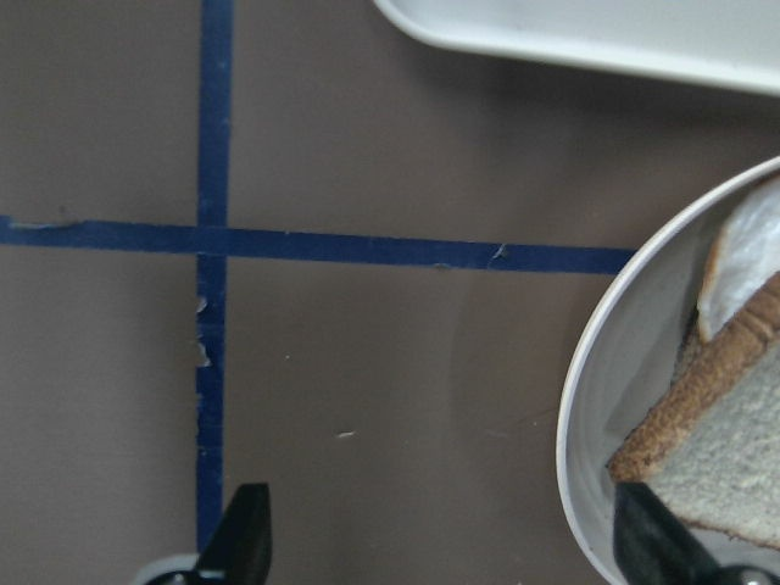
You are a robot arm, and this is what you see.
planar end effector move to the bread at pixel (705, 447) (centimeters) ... right: 9.3, up: 0.2
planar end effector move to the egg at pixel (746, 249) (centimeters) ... right: 10.2, up: 7.0
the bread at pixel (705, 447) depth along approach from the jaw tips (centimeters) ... 3.0
